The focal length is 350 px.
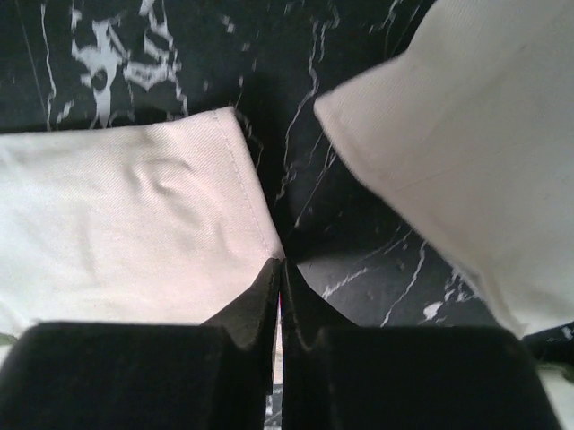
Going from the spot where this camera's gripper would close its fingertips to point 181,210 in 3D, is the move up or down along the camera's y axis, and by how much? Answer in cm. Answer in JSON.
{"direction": "up", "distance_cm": 2.3}

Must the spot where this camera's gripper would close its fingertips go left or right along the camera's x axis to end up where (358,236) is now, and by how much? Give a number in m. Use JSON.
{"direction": "right", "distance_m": 0.031}

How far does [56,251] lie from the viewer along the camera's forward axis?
164 mm

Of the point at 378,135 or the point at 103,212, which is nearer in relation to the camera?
the point at 378,135

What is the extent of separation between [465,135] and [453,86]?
1.6 centimetres

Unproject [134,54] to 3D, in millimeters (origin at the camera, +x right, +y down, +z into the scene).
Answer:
(-58, -62, 131)

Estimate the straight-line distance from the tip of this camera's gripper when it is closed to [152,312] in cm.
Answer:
7.1

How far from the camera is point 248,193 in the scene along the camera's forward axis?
138 millimetres

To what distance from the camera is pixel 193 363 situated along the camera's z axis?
0.03 m

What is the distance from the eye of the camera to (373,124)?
10.4 cm

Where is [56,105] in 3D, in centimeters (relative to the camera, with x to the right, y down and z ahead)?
(-9.6, -4.7, 14.5)

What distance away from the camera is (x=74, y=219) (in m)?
0.15

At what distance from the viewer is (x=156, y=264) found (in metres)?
0.16

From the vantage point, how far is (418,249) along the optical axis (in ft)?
0.47

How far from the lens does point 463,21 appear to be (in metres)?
0.10

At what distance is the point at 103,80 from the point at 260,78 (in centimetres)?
6.4

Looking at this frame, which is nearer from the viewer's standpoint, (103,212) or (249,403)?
(249,403)

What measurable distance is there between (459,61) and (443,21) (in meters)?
0.01

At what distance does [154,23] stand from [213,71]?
0.03 meters

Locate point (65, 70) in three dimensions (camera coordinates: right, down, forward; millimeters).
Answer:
(-88, -59, 138)

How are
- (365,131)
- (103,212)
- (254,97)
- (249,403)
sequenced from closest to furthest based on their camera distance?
(249,403) → (365,131) → (254,97) → (103,212)

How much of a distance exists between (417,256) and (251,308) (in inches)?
3.26

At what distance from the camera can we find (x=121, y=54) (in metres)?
0.13

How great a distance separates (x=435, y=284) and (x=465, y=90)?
0.256 feet

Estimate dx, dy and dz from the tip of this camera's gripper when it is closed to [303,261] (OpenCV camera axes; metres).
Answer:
(0.009, -0.001, 0.003)

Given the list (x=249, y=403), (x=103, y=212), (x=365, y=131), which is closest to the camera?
(x=249, y=403)

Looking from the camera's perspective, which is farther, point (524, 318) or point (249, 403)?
point (524, 318)
